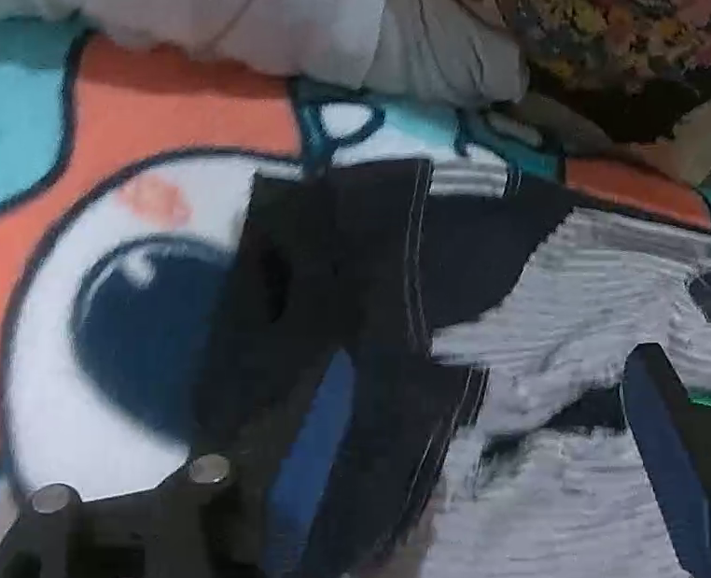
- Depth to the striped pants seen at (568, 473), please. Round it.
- 22cm.
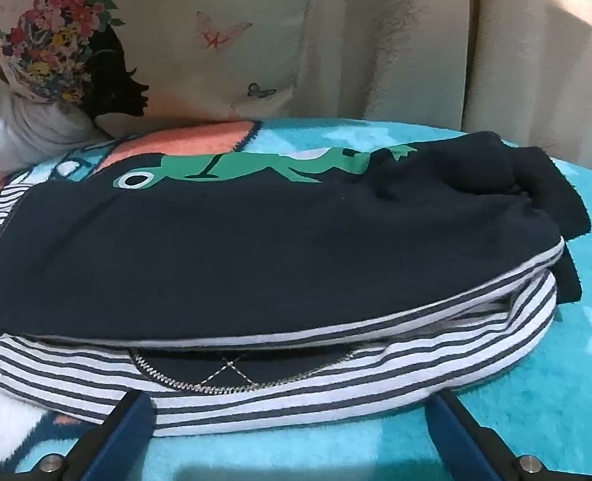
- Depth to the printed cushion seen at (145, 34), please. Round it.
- 16cm.
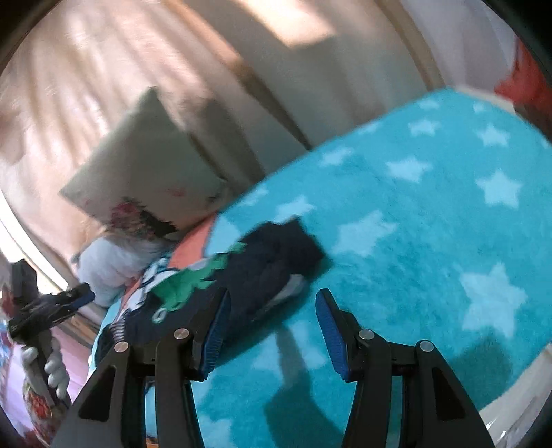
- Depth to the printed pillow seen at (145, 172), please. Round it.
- 30cm.
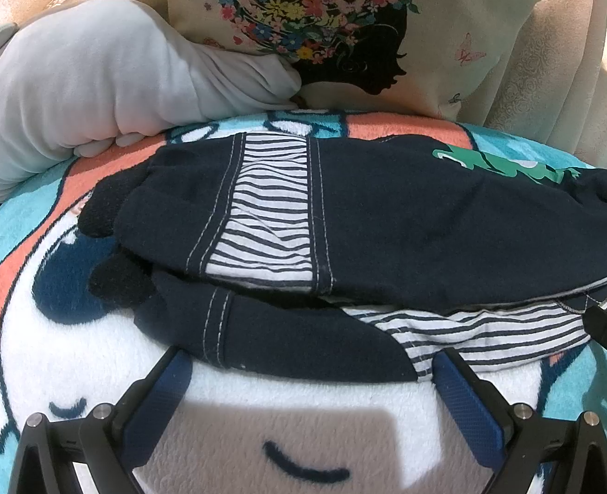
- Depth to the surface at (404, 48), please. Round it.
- 18cm.
